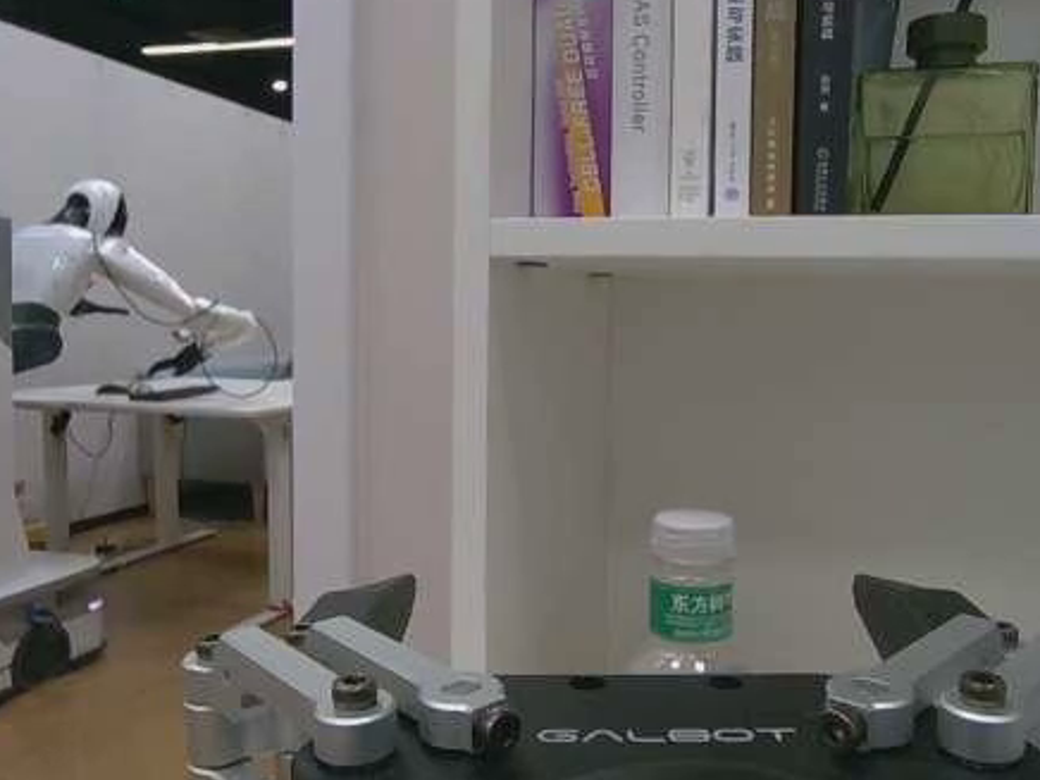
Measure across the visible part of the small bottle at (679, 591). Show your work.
Actual size: about 3.8 cm
Opposite edges: (650, 589), (731, 597)
Size in pixels = sqrt((731 - 650)^2 + (597 - 589)^2) = 81 px
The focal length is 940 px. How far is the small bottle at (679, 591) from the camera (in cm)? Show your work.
Depth = focal length * actual size / size in pixels = 940 * 3.8 / 81 = 44.1 cm
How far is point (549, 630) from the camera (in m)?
0.549
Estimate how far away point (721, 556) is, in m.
0.440
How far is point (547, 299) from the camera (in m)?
0.520
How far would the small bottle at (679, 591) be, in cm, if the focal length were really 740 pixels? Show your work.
Depth = focal length * actual size / size in pixels = 740 * 3.8 / 81 = 34.7 cm
